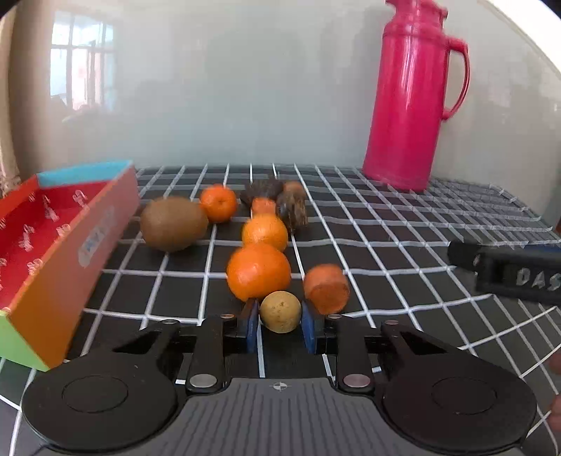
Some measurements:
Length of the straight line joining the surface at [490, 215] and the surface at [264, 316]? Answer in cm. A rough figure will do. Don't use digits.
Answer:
Forty-seven centimetres
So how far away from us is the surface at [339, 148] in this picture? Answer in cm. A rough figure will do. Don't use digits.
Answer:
Forty-eight centimetres
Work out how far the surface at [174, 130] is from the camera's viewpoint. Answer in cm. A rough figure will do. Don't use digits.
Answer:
Forty-two centimetres
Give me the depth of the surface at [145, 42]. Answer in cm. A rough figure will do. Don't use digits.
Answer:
Thirty-two centimetres
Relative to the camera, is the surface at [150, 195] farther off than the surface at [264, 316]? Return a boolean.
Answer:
True
